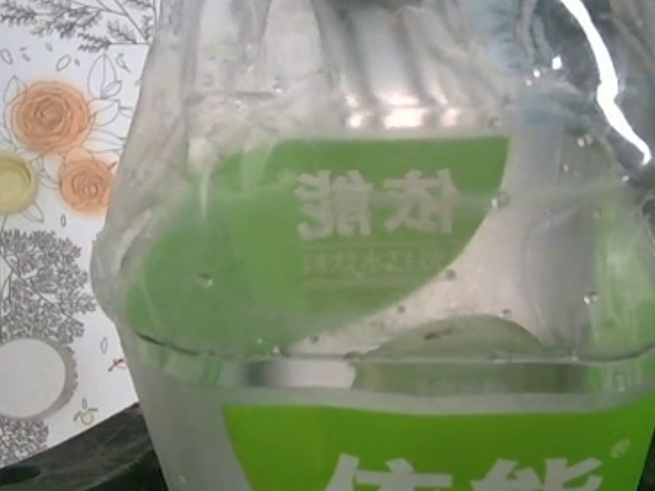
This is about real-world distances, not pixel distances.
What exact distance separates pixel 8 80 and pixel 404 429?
37.3 centimetres

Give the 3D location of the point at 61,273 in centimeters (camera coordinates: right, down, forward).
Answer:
(-13.1, 1.4, 35.9)

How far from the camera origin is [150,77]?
38.0 cm

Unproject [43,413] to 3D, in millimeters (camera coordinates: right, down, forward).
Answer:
(-134, 80, 344)

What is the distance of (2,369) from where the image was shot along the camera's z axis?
13.63 inches

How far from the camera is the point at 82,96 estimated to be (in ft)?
1.245

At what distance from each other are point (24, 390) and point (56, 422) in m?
0.022

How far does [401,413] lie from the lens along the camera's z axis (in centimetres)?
6.1

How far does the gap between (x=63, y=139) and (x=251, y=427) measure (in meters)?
0.341

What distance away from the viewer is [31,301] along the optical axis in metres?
0.354

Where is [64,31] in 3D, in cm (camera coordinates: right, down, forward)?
(-13.8, -11.4, 38.6)

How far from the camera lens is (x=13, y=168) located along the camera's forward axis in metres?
0.367

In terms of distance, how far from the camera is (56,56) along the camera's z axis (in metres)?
0.383

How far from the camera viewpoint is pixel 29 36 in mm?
384

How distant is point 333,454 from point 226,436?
1.1 cm

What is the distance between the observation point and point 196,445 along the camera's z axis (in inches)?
2.82
